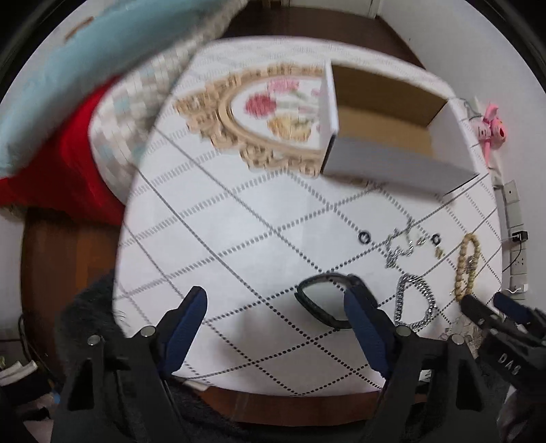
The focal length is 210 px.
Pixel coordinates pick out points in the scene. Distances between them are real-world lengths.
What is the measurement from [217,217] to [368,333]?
0.190 m

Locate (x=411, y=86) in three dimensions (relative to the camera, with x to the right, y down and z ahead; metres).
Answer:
(0.198, -0.211, 0.199)

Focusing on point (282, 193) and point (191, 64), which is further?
point (191, 64)

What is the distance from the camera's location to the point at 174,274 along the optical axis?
0.210 m

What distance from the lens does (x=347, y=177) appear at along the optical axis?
0.232 m

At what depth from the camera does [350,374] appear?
0.183m

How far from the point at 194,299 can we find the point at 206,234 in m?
0.136

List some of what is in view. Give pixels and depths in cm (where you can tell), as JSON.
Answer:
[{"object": "silver chain bracelet", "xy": [414, 303]}, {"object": "open white cardboard box", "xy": [392, 163], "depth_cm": 18.6}, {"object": "beaded gold bracelet", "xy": [467, 265]}, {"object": "thin silver necklace", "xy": [399, 245]}, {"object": "black band", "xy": [320, 300]}]

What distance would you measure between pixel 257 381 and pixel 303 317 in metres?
0.090

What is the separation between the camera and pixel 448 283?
200 mm

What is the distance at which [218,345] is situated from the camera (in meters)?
0.194

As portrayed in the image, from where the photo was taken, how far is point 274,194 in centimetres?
22.9

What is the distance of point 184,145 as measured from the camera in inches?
9.71

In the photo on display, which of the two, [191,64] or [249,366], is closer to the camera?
[249,366]

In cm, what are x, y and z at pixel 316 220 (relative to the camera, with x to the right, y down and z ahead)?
(4.5, -1.1, 22.1)

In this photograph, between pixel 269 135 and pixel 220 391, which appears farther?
pixel 269 135

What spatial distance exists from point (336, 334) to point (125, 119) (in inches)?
16.83

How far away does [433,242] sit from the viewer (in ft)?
0.696
